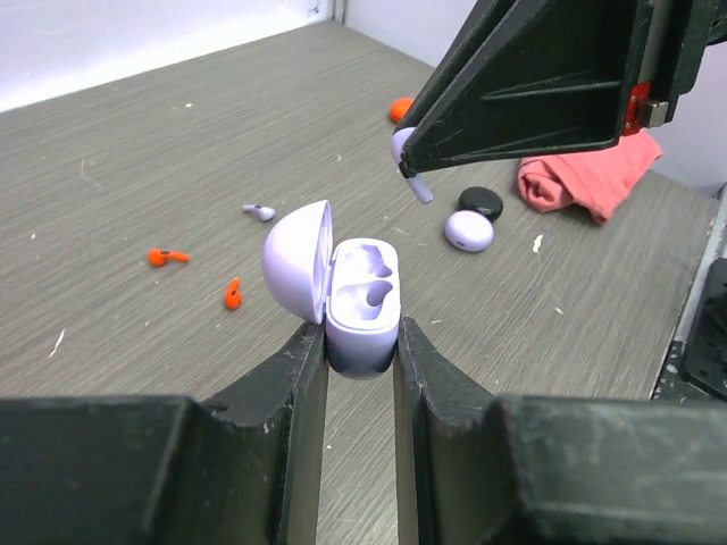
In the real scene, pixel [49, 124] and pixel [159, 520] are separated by 606 millimeters, point to point.
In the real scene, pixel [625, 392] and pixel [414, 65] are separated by 604 millimeters, point to point.
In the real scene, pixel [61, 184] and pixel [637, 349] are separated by 572 millimeters, point to point.
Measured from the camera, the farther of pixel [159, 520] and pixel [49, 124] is pixel [49, 124].
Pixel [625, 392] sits 367 millimeters from the camera.
